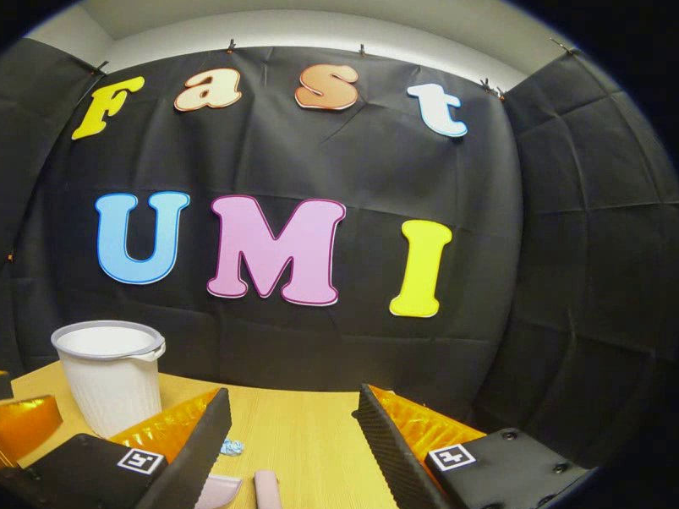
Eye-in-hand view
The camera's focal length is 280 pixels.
I need the actual distance from the trash at (232, 448) to the bin at (110, 372), not the on-screen one. Answer in centimeters. Answer in JSON. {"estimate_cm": 26.2}
Depth reading at the trash at (232, 448), in centimeters? Answer in JSON. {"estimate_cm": 32.8}
the depth at the bin at (110, 372), in centimeters? Answer in JSON. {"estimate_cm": 24.9}
How far is the point at (275, 249) from where the picture was taken, in centimeters? Answer in JSON. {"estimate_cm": 64.8}
how far is the point at (227, 451) from the point at (422, 258) in real life
Answer in centimeters. Answer in JSON. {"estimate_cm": 68.7}
whats closer to the camera the point at (165, 424) or the point at (101, 313)
Answer in JSON. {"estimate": "point at (165, 424)"}
